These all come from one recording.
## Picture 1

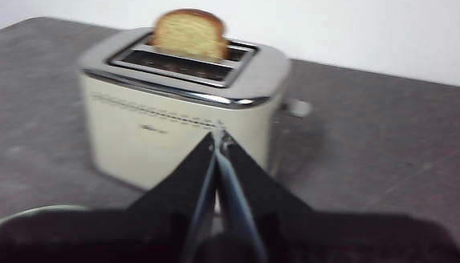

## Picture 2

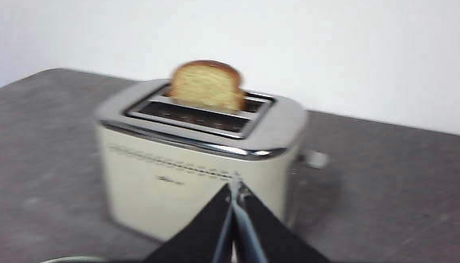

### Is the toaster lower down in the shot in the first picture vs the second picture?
no

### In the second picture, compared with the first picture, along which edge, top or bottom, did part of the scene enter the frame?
top

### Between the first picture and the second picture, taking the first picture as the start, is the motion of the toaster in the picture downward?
yes

